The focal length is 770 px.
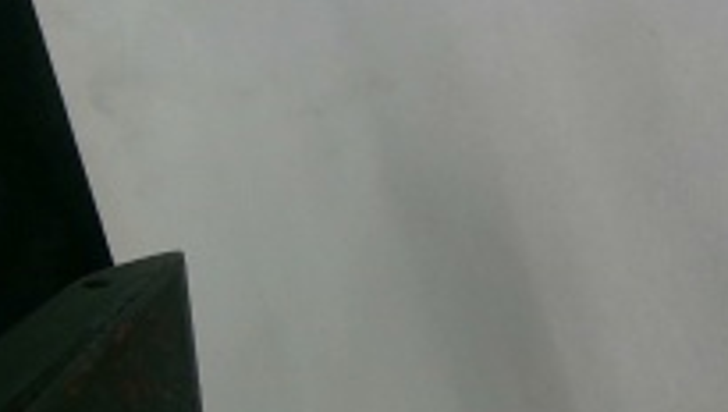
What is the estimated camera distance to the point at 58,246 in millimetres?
310

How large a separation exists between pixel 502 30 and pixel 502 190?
3.3 cm

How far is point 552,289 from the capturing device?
155mm

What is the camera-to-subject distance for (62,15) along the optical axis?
0.619 ft

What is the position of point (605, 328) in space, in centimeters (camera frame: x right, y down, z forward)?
(4.9, 2.5, 15.1)

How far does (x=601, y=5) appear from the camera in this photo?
0.153 m

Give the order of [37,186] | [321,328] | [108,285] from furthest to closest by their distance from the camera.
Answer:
[37,186]
[321,328]
[108,285]

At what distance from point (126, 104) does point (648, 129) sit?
4.53 inches

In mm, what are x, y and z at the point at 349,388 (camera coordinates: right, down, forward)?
(-3, 39, 167)

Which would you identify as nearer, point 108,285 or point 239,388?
point 108,285

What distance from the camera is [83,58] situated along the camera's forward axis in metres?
0.187

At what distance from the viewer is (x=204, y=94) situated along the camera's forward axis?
17.8 cm

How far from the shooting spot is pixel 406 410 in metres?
0.163

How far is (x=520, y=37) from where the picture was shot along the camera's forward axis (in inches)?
6.22

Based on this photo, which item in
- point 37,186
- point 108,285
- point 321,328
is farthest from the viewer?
point 37,186

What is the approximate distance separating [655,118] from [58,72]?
0.438 ft

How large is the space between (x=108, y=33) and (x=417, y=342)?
0.099 meters

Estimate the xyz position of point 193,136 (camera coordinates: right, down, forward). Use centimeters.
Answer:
(-3.7, -1.5, 17.9)

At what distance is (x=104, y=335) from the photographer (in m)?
0.079

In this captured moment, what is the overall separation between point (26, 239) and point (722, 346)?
10.16 inches

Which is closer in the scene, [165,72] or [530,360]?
[530,360]

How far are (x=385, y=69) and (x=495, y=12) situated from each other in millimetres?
26

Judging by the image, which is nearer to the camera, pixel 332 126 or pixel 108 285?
pixel 108 285
